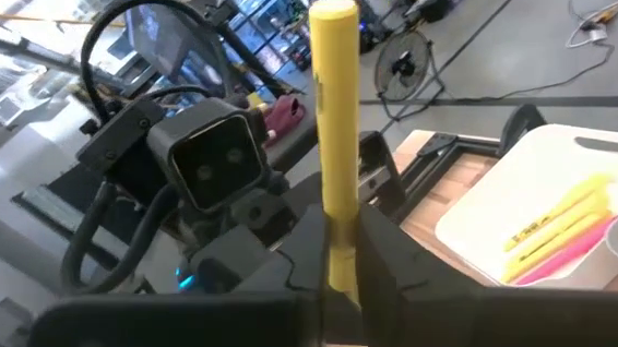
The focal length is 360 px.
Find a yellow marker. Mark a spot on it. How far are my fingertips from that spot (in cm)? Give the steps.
Where the fingertips would meet: at (340, 220), depth ≈ 10.9 cm
Yellow marker: at (596, 181), depth ≈ 40.6 cm
Forward = object depth - fingertip depth = 40.6 - 10.9 = 29.7 cm
Right of the fingertips ≈ 32.5 cm
Down from the fingertips ≈ 0.6 cm
Distance = √(forward² + right² + down²) = √(29.7² + 32.5² + 0.6²) = 44.0 cm
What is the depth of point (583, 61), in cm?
187.3
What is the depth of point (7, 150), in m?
4.60
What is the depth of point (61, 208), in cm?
488.2
